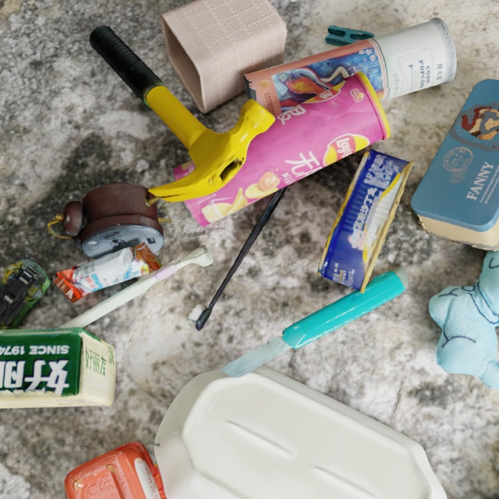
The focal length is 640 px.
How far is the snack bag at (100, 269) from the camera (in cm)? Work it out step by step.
Edge pixels: (60, 290), (154, 254)
Physical size parallel to the image plane ≈ 10.1 cm
Apparent size = √((154 − 60)² + (290 − 254)²) = 101 px
Depth = focal length × physical size / apparent size = 640 × 10.1 / 101 = 64.0 cm
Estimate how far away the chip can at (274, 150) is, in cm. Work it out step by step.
Edge pixels: (183, 202), (381, 106)
Physical size parallel to the image plane ≈ 22.1 cm
Apparent size = √((381 − 183)² + (202 − 106)²) = 220 px
Depth = focal length × physical size / apparent size = 640 × 22.1 / 220 = 64.3 cm
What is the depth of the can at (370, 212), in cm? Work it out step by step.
Edge pixels: (389, 155), (339, 283)
Physical size parallel to the image plane ≈ 13.6 cm
Apparent size = √((389 − 339)² + (283 − 155)²) = 137 px
Depth = focal length × physical size / apparent size = 640 × 13.6 / 137 = 63.5 cm
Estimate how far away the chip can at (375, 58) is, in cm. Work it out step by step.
Edge pixels: (260, 103), (455, 45)
Physical size parallel to the image plane ≈ 21.8 cm
Apparent size = √((455 − 260)² + (103 − 45)²) = 203 px
Depth = focal length × physical size / apparent size = 640 × 21.8 / 203 = 68.7 cm
